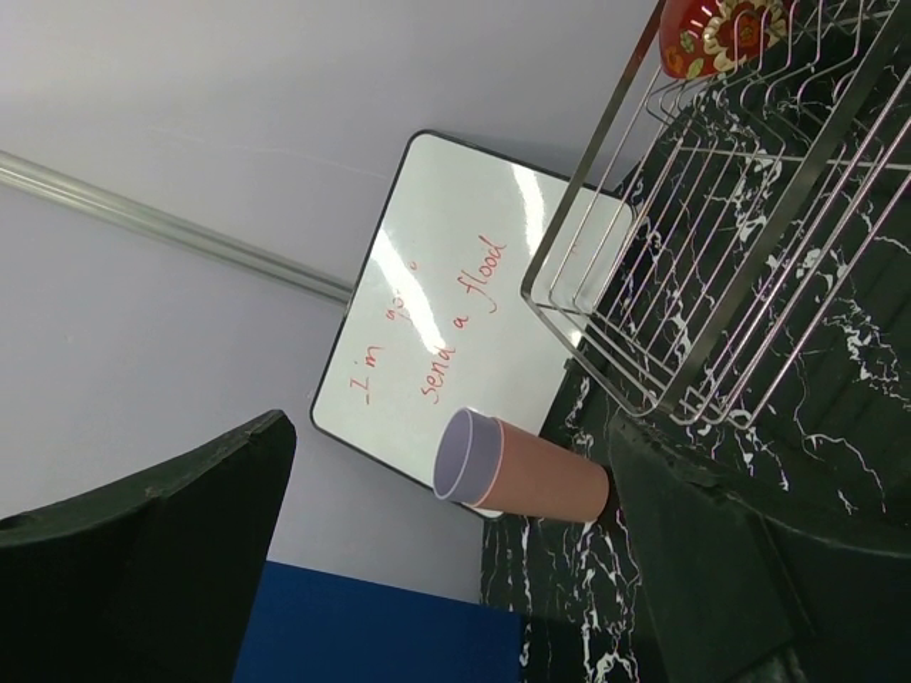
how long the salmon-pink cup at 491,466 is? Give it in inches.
6.7 in.
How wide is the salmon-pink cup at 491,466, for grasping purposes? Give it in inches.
2.9 in.
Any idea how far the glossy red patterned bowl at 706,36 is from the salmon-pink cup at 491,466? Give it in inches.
16.1 in.
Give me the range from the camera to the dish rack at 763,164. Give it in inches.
19.4 in.
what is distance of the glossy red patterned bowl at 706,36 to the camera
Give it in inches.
18.2 in.
